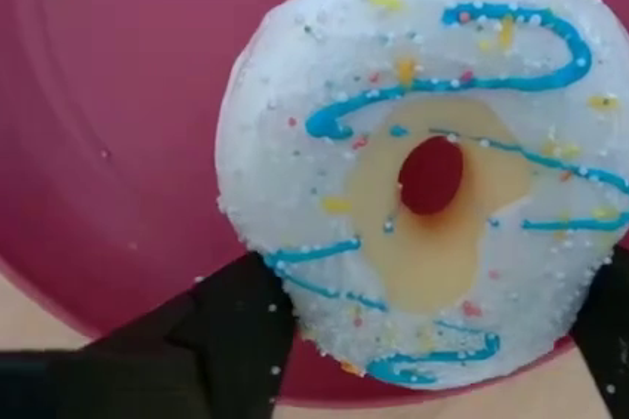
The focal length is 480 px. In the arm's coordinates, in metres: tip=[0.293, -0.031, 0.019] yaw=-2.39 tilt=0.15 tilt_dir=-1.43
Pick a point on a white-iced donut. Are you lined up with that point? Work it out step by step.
White-iced donut: pixel (435, 168)
Where the gripper would land: (424, 241)
Error right in the image ~ 0.002 m
Error up in the image ~ 0.017 m
Image right, in the arm's axes = (cos(yaw), sin(yaw)) = (cos(-2.39), sin(-2.39)) = (-0.731, -0.683)
Image up, in the arm's axes = (-sin(yaw), cos(yaw)) = (0.683, -0.731)
Move = error right * image right + error up * image up = 0.002 * (-0.731, -0.683) + 0.017 * (0.683, -0.731) = (0.010, -0.014) m
New position = tip + move = (0.293, -0.031) + (0.010, -0.014) = (0.303, -0.045) m
Length of the move = sqrt(0.010**2 + (-0.014)**2) = 0.017 m
Lined up (within 0.02 m)? 0.017 < 0.02, so yes
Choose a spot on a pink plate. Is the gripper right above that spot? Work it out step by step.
Pink plate: pixel (80, 108)
Where the gripper would land: (424, 241)
Error right in the image ~ -0.084 m
Error up in the image ~ 0.029 m
Image right, in the arm's axes = (cos(yaw), sin(yaw)) = (cos(-2.39), sin(-2.39)) = (-0.731, -0.683)
Image up, in the arm's axes = (-sin(yaw), cos(yaw)) = (0.683, -0.731)
Move = error right * image right + error up * image up = -0.084 * (-0.731, -0.683) + 0.029 * (0.683, -0.731) = (0.081, 0.036) m
New position = tip + move = (0.293, -0.031) + (0.081, 0.036) = (0.374, 0.005) m
Length of the move = sqrt(0.081**2 + 0.036**2) = 0.089 m
Lined up (within 0.02 m)? 0.089 >= 0.02, so no
